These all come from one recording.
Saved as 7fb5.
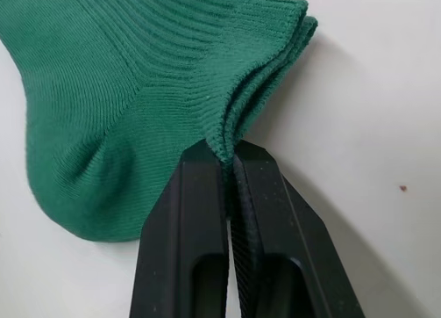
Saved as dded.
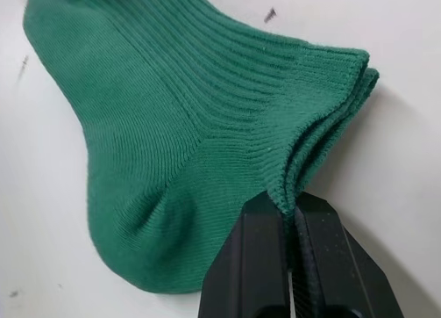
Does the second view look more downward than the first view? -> no
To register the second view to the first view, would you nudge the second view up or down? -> up
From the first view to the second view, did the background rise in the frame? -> no
